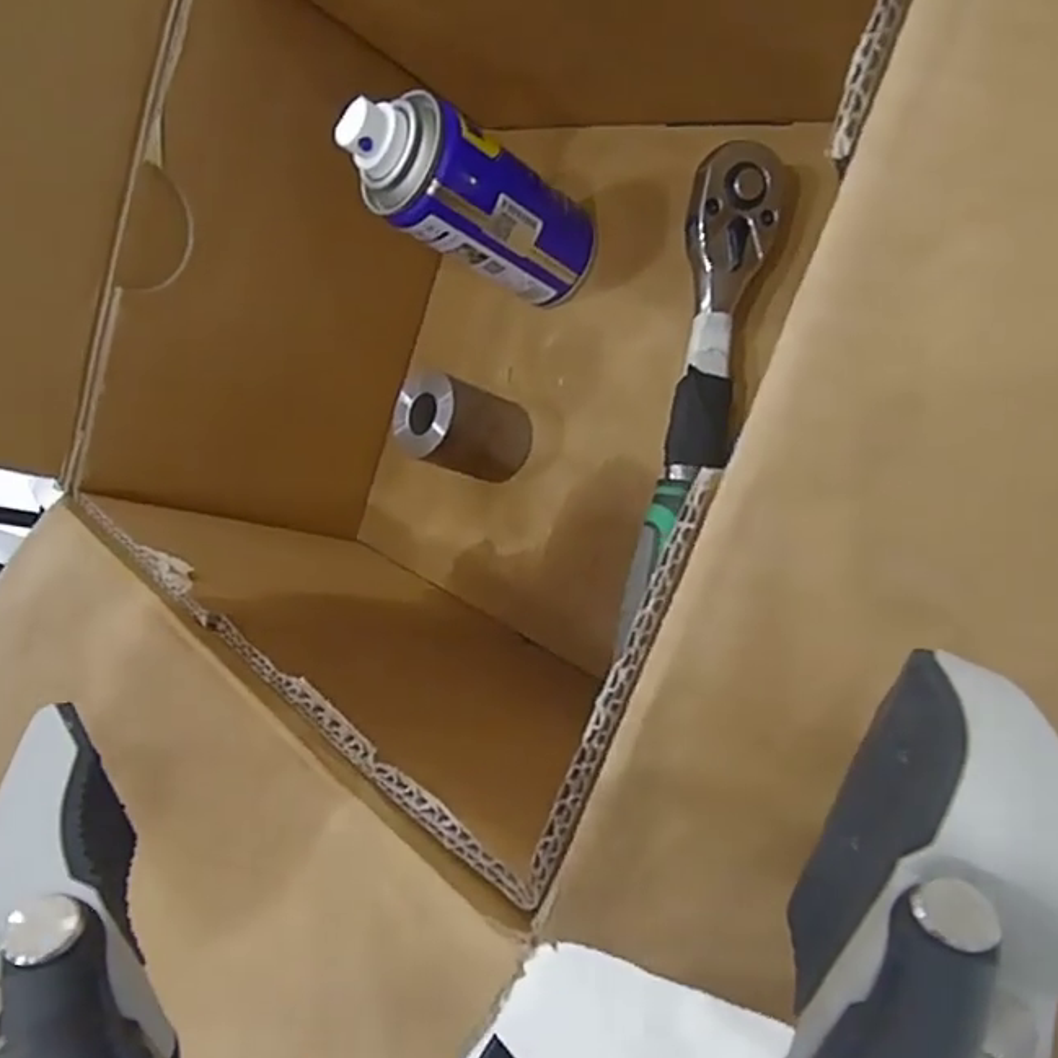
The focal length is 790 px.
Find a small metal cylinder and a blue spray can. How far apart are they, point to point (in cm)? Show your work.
Small metal cylinder: at (445, 423), depth ≈ 32.8 cm
Blue spray can: at (445, 183), depth ≈ 27.4 cm
Gap across the image ≈ 7.4 cm
Depth gap = 32.8 - 27.4 = 5.4 cm
Straight-line distance = √(gap across the image² + depth gap²) = √(7.4² + 5.4²) = 9.2 cm
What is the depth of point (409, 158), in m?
0.267
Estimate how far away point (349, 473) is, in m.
0.433
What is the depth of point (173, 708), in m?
0.234
